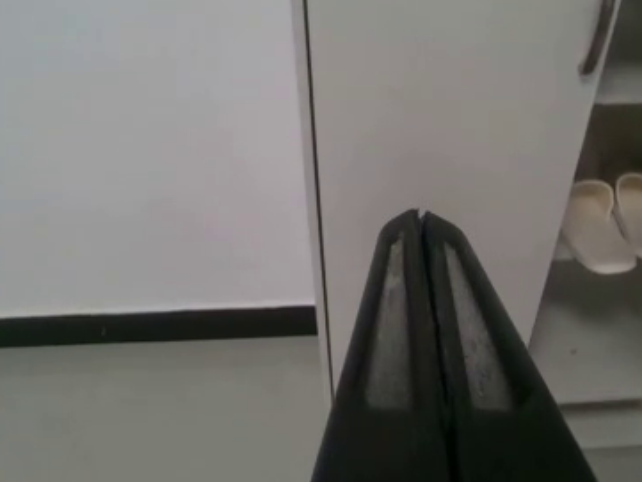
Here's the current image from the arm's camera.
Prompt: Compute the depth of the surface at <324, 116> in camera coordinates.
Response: 45.9 centimeters

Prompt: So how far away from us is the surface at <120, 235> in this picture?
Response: 88.8 centimeters

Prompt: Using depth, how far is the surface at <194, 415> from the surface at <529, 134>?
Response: 67.1 centimeters

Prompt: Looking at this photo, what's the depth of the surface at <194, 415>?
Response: 91.1 centimeters

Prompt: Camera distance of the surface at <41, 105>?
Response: 75.9 centimeters

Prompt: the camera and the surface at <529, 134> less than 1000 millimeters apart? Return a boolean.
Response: true

